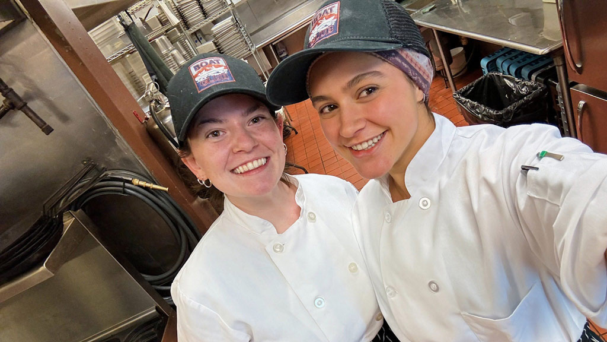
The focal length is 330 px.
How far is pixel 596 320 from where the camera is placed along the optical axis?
2.04ft

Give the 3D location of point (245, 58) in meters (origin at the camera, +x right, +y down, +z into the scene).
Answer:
(-1.14, -2.20, 6.48)

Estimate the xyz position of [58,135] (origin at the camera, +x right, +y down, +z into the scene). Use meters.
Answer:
(-1.43, -0.21, 1.93)

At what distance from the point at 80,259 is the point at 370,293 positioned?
1.86 meters

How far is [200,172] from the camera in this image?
1267 mm

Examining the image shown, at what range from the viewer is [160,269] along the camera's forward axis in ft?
8.58

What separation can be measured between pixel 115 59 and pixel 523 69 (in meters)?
5.06

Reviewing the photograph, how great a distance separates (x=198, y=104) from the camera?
3.46ft

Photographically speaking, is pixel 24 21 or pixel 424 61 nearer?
pixel 424 61

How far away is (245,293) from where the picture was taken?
113cm

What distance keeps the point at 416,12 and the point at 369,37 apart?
425 centimetres

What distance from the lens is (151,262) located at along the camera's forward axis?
2.58 meters

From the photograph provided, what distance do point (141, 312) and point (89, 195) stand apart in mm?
982

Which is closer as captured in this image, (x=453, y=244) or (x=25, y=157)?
(x=453, y=244)

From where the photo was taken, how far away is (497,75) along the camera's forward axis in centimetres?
289

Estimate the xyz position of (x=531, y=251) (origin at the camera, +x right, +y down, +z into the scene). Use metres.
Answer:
(0.54, 0.19, 0.78)

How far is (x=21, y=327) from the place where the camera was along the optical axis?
6.40 ft

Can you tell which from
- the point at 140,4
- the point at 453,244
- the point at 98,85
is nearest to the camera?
the point at 453,244

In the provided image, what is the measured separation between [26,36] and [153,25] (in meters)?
4.25

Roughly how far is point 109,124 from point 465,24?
3054 millimetres

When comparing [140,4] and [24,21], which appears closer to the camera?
[24,21]

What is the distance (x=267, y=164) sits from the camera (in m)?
1.20

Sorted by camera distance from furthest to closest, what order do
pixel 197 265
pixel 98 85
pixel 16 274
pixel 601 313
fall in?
pixel 98 85, pixel 16 274, pixel 197 265, pixel 601 313
